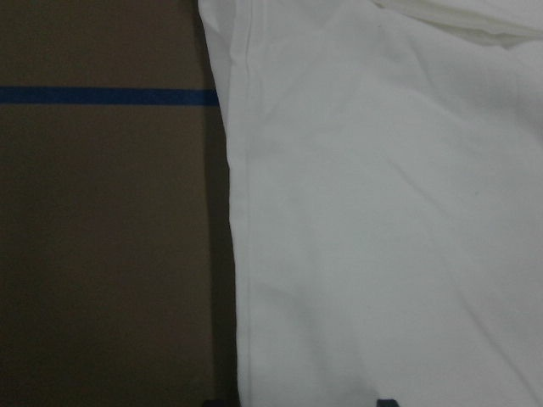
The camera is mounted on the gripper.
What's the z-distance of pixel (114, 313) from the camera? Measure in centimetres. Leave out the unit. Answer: 16.1
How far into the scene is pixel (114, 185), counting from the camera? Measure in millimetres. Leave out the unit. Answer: 182
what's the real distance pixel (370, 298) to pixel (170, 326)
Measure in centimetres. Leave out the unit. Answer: 8.6
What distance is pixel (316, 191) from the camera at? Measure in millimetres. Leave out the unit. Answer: 188
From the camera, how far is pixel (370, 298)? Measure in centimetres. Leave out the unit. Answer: 17.2
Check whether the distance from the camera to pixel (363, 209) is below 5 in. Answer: no
